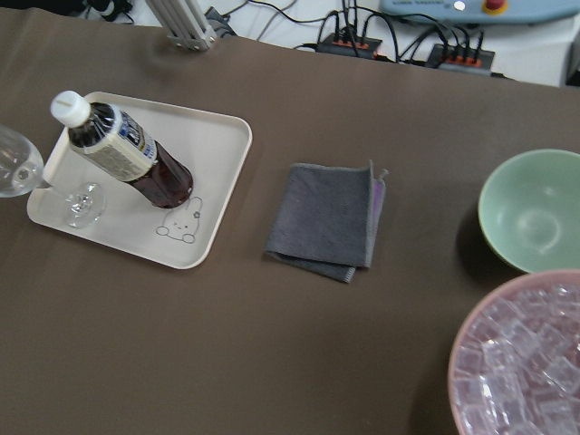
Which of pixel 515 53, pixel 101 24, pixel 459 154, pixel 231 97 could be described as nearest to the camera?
pixel 459 154

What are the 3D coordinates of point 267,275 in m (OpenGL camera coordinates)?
(-0.026, -0.065, -0.463)

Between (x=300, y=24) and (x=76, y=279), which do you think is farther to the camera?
(x=300, y=24)

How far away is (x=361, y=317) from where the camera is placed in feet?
1.423

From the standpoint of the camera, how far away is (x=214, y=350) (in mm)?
452

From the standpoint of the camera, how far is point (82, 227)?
52.0 centimetres

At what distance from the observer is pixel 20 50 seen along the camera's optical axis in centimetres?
61.7

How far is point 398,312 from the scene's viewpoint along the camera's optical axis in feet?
1.406

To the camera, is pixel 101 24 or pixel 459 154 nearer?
pixel 459 154

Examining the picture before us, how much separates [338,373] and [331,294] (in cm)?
8.0

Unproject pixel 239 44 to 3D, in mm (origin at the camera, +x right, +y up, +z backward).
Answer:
(-68, 226, -552)

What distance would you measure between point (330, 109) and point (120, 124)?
0.778 feet

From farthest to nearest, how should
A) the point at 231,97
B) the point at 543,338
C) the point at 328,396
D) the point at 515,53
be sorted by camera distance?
the point at 515,53, the point at 231,97, the point at 328,396, the point at 543,338

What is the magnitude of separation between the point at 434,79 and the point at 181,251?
0.359 meters

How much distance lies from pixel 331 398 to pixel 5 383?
1.255ft

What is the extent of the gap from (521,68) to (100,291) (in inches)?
26.39

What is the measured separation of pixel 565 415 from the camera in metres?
0.333

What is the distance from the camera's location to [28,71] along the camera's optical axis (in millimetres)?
605

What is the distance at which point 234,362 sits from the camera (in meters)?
0.444

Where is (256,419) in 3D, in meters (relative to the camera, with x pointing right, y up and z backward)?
(-0.036, -0.207, -0.426)

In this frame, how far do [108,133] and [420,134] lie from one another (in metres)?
0.331

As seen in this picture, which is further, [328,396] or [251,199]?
[251,199]

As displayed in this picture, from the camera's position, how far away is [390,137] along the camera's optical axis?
0.483 metres
